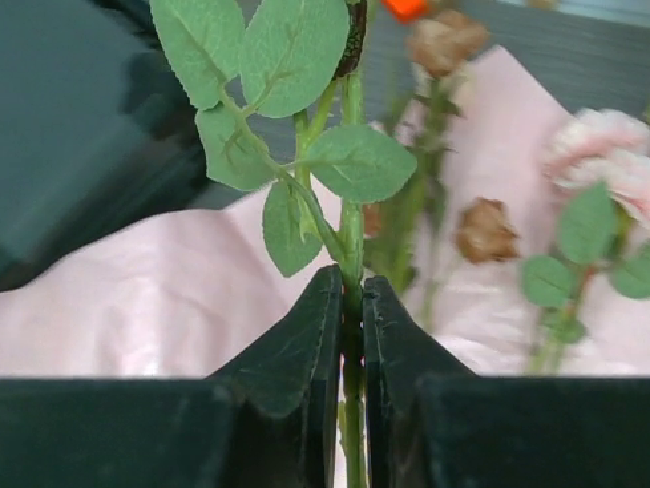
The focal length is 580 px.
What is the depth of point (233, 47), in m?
0.121
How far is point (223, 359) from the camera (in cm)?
37.3
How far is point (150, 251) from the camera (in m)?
0.378
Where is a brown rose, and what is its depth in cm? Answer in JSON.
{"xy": [487, 234], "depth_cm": 37.7}
